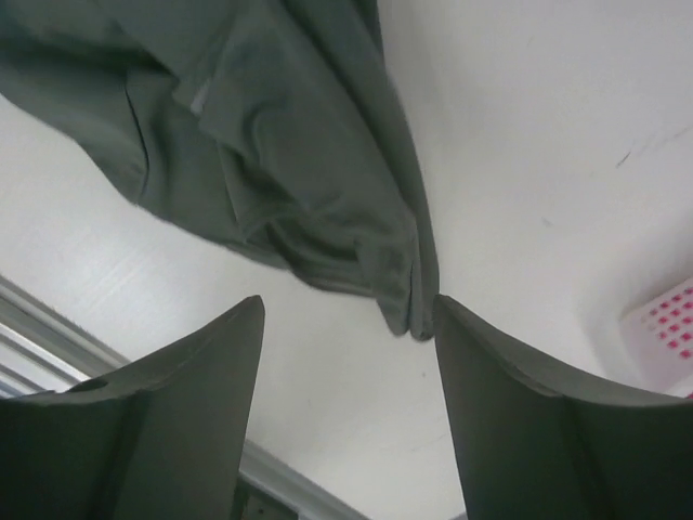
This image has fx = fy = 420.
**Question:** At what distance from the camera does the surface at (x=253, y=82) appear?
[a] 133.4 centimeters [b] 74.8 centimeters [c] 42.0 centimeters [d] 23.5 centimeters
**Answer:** d

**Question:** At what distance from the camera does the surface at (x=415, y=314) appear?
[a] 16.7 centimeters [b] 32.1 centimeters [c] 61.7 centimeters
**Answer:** b

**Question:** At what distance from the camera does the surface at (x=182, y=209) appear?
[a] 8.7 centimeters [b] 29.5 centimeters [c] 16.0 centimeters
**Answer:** b

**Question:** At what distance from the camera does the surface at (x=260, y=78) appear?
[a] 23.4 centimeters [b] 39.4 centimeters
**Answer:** a

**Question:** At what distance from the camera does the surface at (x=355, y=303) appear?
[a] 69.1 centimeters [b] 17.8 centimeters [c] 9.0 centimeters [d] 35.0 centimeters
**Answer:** d

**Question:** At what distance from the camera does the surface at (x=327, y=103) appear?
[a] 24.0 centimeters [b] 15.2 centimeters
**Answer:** a

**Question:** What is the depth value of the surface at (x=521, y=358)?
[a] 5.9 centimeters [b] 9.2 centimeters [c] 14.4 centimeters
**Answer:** b

